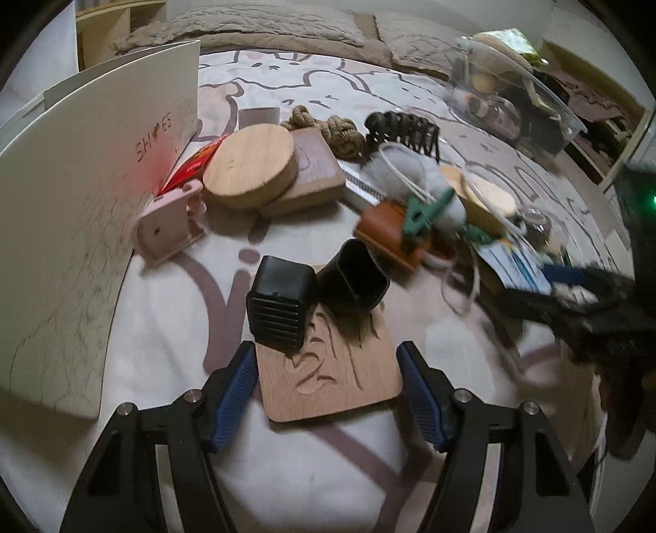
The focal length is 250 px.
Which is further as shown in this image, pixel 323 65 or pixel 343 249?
pixel 323 65

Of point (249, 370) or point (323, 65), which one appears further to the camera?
point (323, 65)

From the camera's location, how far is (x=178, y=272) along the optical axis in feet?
0.444

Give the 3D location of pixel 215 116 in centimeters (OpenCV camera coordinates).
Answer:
(-13.9, -20.9, 24.7)

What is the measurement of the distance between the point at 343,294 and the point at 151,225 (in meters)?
0.114

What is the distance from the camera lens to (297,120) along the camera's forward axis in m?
0.184

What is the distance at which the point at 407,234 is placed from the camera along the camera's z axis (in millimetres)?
138

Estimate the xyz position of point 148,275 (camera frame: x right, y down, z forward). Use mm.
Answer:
(-110, -4, 129)

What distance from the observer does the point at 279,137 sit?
0.478 ft

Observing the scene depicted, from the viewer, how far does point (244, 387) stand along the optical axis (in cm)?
9.2

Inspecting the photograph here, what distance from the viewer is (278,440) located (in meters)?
0.095

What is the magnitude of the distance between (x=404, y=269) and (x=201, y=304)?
0.415 ft

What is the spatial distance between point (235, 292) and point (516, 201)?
361mm

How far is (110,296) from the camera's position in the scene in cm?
10.5

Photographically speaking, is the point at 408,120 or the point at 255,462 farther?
the point at 408,120

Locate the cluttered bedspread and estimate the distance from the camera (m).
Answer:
(286, 472), 0.086 m

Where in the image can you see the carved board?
(328,369)

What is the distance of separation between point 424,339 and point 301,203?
0.377ft

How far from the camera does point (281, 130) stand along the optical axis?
0.148m
